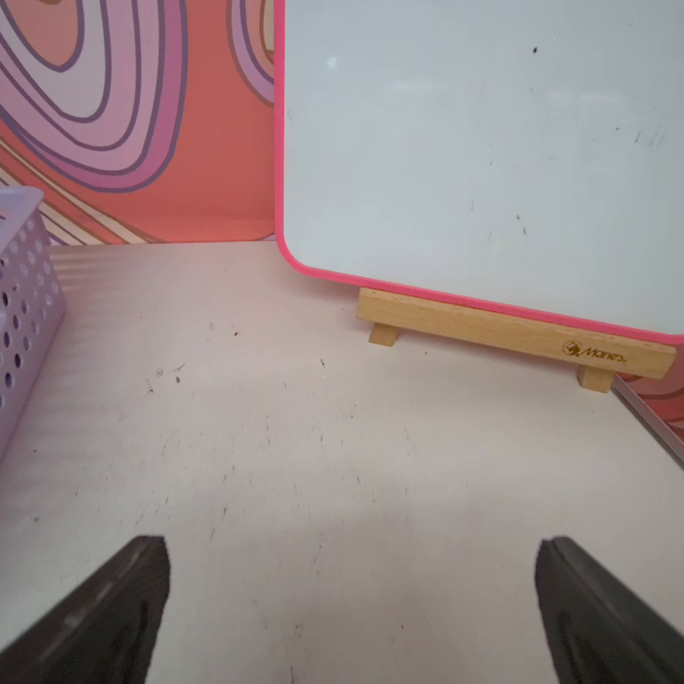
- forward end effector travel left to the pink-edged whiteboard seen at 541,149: 16 cm
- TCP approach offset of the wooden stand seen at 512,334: 17 cm
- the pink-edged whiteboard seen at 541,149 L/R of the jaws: right
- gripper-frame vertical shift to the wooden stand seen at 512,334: down 2 cm
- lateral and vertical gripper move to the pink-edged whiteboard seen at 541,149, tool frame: right 9 cm; up 8 cm
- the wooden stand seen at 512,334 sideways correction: right 10 cm
